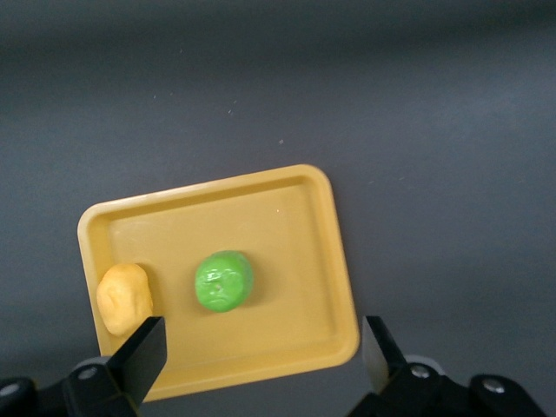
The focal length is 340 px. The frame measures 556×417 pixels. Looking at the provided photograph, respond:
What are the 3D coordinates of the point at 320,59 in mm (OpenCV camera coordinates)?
(54, -205, 457)

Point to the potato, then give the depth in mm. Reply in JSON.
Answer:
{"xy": [123, 296], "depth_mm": 395}

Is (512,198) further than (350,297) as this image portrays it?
Yes

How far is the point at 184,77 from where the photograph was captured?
1.491ft

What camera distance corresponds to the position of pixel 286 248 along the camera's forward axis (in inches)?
17.86

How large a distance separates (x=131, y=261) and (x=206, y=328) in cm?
13.6

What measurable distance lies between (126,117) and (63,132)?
8.7 centimetres

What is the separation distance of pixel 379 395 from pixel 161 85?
1.527 ft

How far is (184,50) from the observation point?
1.492 ft

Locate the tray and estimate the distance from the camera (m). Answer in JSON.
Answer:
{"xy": [287, 218], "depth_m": 0.454}

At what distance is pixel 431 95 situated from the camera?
0.459 metres

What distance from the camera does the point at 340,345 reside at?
1.423 feet

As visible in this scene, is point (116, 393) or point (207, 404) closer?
point (116, 393)

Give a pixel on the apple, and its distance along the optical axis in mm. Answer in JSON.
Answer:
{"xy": [223, 279], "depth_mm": 382}

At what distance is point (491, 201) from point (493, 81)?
6.58 inches

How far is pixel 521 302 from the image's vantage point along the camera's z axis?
45.9 cm

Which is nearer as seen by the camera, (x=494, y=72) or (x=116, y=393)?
(x=116, y=393)

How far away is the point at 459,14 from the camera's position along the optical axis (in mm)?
460

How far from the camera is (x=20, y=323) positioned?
1.475ft

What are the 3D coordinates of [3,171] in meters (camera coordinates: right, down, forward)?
(-0.375, -0.052, 0.451)
